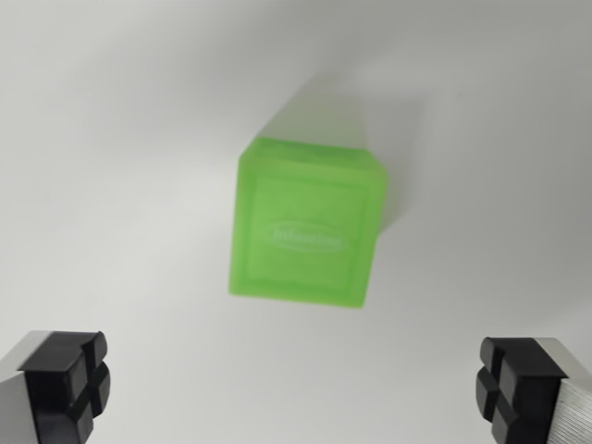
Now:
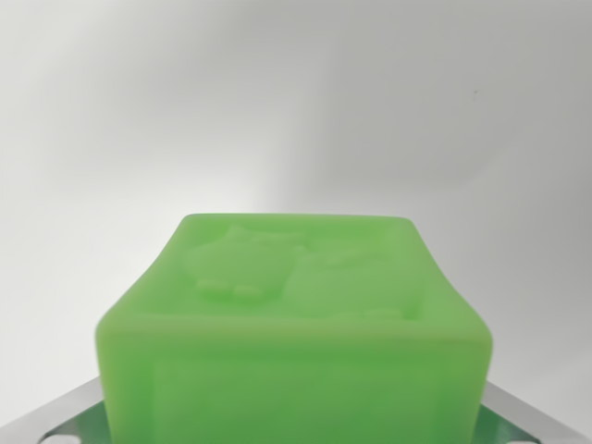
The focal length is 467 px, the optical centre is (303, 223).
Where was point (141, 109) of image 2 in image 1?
[179, 83]
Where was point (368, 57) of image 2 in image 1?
[377, 59]
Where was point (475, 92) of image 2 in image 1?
[463, 98]
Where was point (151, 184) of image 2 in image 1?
[179, 148]
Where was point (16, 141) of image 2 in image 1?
[66, 99]
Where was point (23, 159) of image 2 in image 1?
[70, 115]
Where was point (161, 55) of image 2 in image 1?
[202, 38]
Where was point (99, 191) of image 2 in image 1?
[133, 150]
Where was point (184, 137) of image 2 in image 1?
[213, 110]
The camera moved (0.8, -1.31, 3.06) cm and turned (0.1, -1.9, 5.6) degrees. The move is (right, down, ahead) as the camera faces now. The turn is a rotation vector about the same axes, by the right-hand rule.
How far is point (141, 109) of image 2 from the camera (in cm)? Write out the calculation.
Match in image 1: (179, 83)
Lens distortion: small
With the camera's turn undone = (179, 83) rotated by (-0.1, 1.9, -5.6) degrees = (183, 97)
Parallax in x = 183 - 141 = 42 px
Pixels from centre = 183 - 303 = -120 px
Depth = (focal length * move right - pixels from centre * move ahead) / parallax = (467 * 0.8 - (-120) * 3.06) / 42 = (373.6 - (-367.2)) / 42 = 740.8 / 42 = 17.6 cm
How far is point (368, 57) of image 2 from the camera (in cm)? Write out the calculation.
Match in image 1: (377, 59)
Lens distortion: small
With the camera's turn undone = (377, 59) rotated by (-0.1, 1.9, -5.6) degrees = (376, 52)
Parallax in x = 376 - 368 = 8 px, too small to triangulate
Depth: about 17.1 cm
